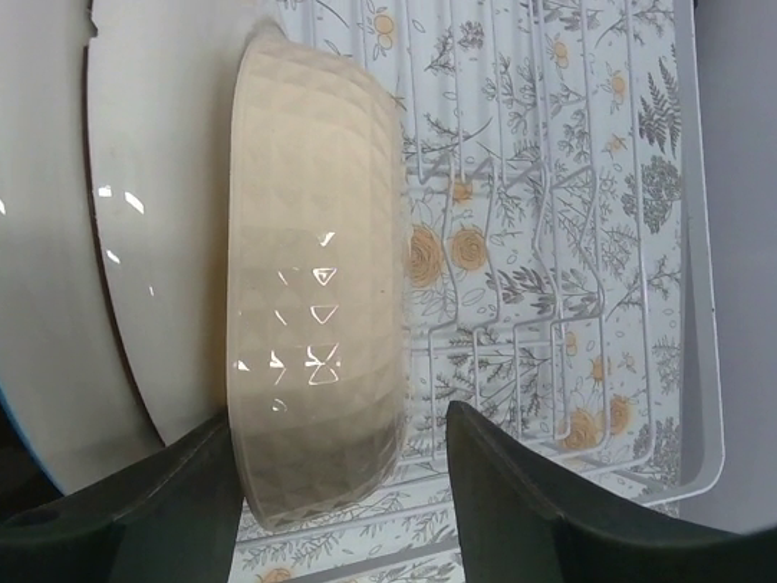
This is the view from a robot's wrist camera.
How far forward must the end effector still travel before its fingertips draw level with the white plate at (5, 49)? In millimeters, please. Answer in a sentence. The forward offset of the white plate at (5, 49) from the gripper's fingertips along the approach axis is 23mm.
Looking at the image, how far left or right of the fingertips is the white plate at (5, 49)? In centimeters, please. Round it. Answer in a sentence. The side-to-side move that centers the gripper on the white plate at (5, 49) is 6cm to the left.
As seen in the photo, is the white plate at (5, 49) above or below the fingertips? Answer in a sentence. The white plate at (5, 49) appears above the fingertips in the photo.
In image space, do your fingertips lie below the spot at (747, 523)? No.
